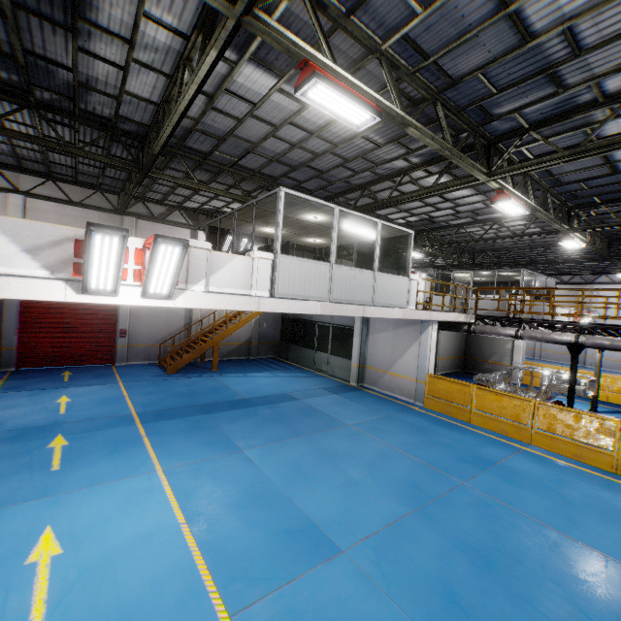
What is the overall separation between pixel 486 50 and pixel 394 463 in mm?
9452

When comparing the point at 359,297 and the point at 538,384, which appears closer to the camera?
the point at 359,297

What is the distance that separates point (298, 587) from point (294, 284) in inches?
254

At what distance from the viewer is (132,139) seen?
33.2ft

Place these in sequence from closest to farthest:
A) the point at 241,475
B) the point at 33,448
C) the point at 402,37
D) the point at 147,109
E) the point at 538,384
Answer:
the point at 402,37 → the point at 241,475 → the point at 33,448 → the point at 147,109 → the point at 538,384

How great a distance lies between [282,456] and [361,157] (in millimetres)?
9579

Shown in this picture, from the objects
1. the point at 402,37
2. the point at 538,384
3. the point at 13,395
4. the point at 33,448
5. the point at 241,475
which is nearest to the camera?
the point at 402,37

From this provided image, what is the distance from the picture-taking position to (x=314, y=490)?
686cm

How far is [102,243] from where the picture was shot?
5.32 metres

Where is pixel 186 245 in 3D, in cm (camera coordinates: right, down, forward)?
(-236, -125, 591)

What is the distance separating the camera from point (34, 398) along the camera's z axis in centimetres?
1105

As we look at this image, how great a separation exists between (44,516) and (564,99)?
13.6m

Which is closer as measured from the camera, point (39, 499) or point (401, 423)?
point (39, 499)

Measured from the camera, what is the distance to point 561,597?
15.3ft

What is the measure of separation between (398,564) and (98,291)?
717 cm

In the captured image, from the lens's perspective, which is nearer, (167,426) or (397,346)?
(167,426)

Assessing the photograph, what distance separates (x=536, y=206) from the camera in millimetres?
11047

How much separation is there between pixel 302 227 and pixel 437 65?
274 inches

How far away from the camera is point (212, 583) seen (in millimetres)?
4449

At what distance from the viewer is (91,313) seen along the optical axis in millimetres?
16062

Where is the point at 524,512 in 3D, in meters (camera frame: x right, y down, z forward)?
(4.57, 4.32, 6.63)

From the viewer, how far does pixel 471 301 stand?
21172 millimetres

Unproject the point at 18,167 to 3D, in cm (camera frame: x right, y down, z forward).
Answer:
(-1285, -631, 1369)
